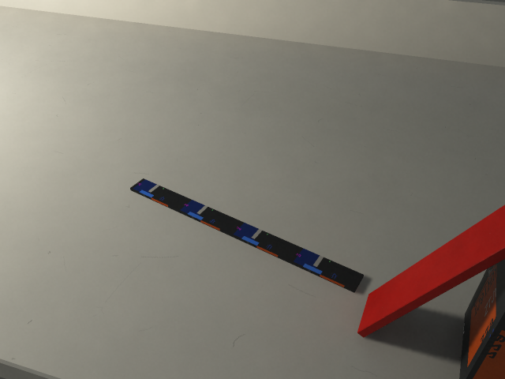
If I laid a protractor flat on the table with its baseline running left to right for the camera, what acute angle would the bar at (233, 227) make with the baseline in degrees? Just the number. 32
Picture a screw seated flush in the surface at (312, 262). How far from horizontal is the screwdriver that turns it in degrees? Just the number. 90
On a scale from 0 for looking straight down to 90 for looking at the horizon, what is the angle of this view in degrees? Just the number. 52
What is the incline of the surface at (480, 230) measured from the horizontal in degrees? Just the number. 62
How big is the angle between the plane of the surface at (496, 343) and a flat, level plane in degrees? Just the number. 90
